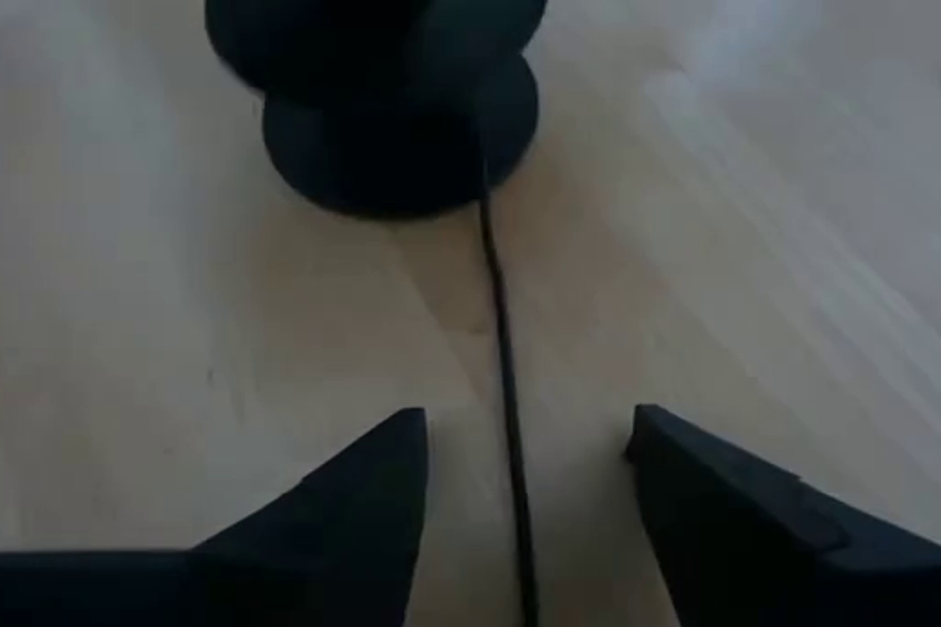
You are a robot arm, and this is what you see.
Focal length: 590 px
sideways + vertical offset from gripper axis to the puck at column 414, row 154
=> Left: 2.4 cm, up: 4.6 cm
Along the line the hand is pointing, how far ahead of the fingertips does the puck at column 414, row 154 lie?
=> About 4.0 cm
